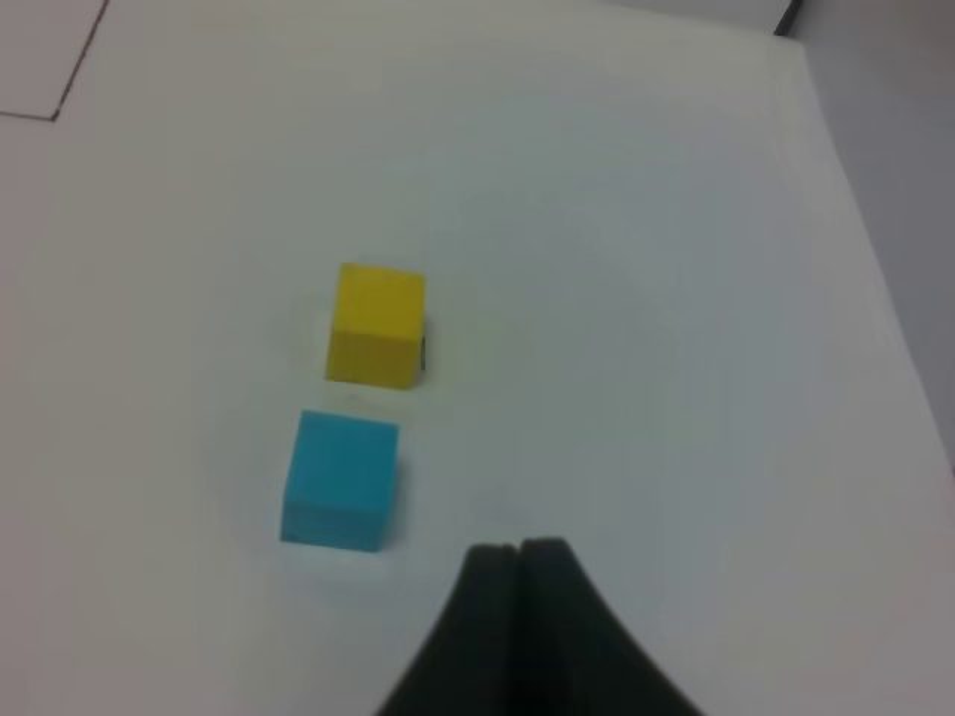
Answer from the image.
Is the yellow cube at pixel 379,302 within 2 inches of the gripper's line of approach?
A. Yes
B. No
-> B. No
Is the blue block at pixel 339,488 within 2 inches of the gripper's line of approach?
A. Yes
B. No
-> B. No
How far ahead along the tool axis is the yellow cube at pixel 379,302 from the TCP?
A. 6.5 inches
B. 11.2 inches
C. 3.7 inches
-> B. 11.2 inches
